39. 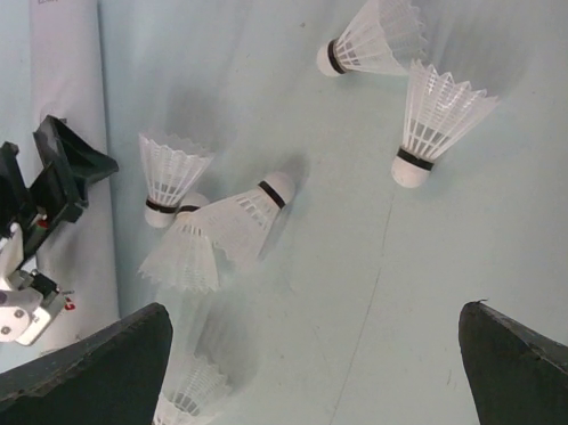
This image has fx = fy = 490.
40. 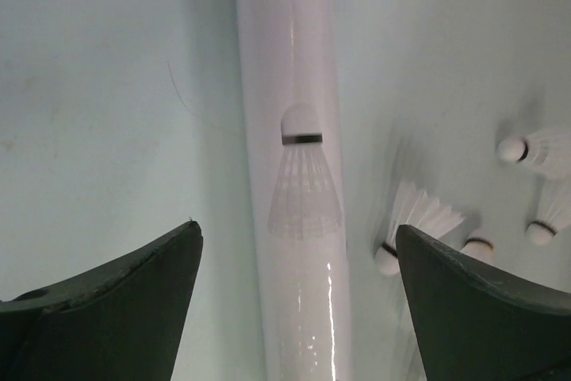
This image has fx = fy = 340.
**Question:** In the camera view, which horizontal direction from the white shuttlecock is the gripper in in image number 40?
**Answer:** Left

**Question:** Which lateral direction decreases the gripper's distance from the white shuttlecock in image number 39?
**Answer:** Right

